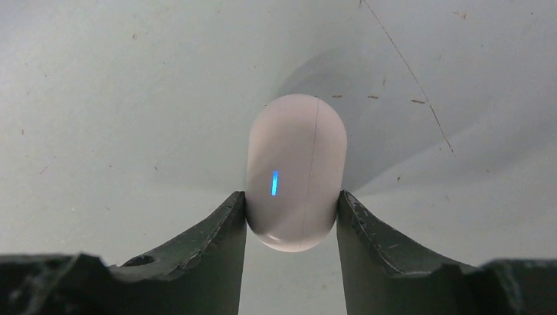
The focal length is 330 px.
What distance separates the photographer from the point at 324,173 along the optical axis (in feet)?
0.423

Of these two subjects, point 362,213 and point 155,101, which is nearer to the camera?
point 362,213

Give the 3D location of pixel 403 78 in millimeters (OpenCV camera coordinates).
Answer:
(53, -33, 137)

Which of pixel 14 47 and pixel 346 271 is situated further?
pixel 14 47

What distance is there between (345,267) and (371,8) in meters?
0.103

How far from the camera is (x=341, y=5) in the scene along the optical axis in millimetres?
133

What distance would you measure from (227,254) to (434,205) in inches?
3.99

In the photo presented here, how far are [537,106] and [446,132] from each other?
39 mm

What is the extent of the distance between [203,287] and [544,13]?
160 millimetres

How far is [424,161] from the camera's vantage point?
14.5 centimetres

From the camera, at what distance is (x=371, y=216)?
10.8cm

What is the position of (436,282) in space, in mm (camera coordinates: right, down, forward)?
(22, 18, 45)

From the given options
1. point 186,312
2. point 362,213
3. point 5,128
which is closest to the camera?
point 186,312

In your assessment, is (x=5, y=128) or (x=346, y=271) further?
(x=5, y=128)

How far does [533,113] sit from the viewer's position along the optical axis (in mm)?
136

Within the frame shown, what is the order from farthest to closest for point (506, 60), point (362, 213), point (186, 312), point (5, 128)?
point (5, 128)
point (506, 60)
point (362, 213)
point (186, 312)

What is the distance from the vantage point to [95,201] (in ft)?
0.536

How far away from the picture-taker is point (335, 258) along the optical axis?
6.28 inches

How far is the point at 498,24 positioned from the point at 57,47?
186 mm

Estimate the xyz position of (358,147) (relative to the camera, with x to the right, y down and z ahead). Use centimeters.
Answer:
(3.6, -0.4, 14.6)

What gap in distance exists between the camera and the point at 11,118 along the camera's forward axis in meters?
0.156

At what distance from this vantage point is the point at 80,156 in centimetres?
15.8
